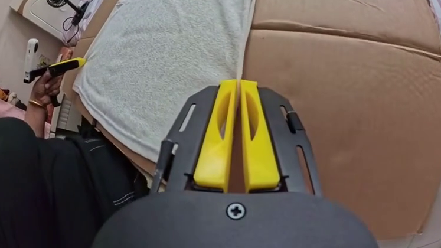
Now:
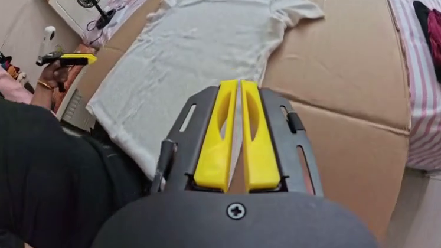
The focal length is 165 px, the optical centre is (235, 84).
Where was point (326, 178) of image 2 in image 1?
[363, 127]
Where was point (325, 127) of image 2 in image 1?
[348, 57]
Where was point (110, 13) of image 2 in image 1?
[83, 7]
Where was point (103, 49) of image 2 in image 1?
[80, 41]
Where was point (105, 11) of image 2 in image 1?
[79, 6]
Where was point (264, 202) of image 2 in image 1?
on the gripper
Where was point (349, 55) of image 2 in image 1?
out of view
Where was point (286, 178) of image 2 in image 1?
on the gripper
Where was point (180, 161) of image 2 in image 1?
on the gripper
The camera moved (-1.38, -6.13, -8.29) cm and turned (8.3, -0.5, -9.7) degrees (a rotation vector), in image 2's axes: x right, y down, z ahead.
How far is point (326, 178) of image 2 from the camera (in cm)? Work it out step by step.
Match in image 1: (363, 127)
Lens distortion: too large to triangulate
Depth by eye: about 22.4 cm
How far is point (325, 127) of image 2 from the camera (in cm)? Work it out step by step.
Match in image 1: (348, 57)
Lens distortion: too large to triangulate
Depth by eye: about 26.6 cm
